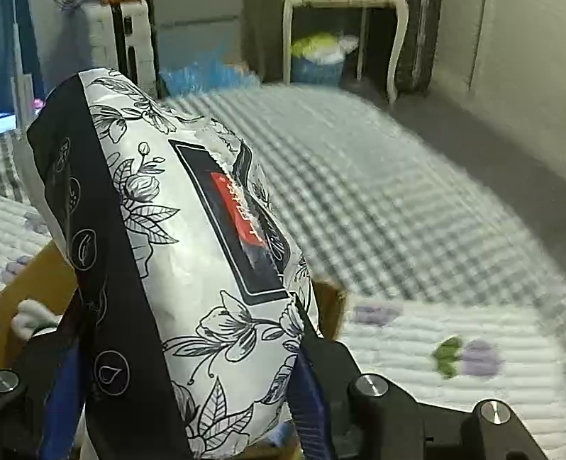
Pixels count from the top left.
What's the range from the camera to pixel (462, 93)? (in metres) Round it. 2.4 m
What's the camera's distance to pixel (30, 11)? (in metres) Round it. 1.6 m
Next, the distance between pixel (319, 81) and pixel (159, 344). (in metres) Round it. 2.2 m
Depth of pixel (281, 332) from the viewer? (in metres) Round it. 0.1 m
